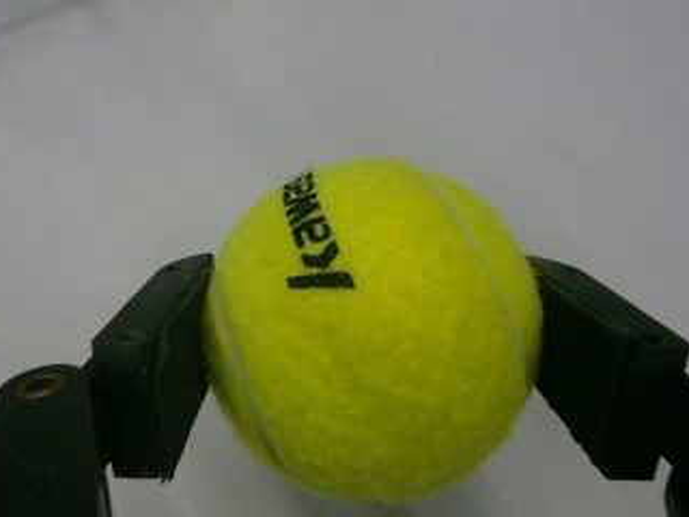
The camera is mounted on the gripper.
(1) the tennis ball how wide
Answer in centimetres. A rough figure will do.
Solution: 6 cm
